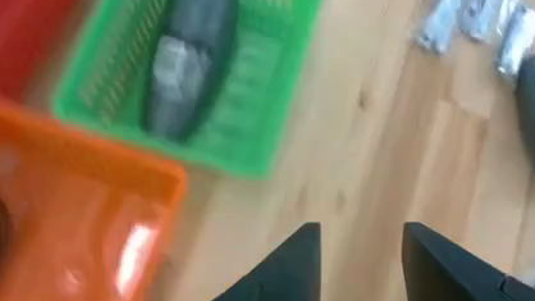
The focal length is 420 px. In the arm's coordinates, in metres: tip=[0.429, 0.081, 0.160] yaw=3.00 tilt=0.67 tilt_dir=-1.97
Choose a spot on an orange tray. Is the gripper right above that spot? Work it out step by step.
Orange tray: pixel (59, 223)
Where the gripper would land: (296, 275)
Error right in the picture ≈ -0.142 m
Error up in the picture ≈ 0.027 m
Picture right, in the arm's axes = (cos(yaw), sin(yaw)) = (cos(3.00), sin(3.00)) = (-0.990, 0.141)
Picture up, in the arm's axes = (-sin(yaw), cos(yaw)) = (-0.141, -0.990)
Move = error right × picture right + error up × picture up = -0.142 × (-0.990, 0.141) + 0.027 × (-0.141, -0.990) = (0.137, -0.047) m
Target = tip + move = (0.429, 0.081) + (0.137, -0.047) = (0.566, 0.034) m
Distance to move = √(0.137² + (-0.047)²) = 0.145 m
Lined up (within 0.02 m)? 0.145 ≥ 0.02, so no
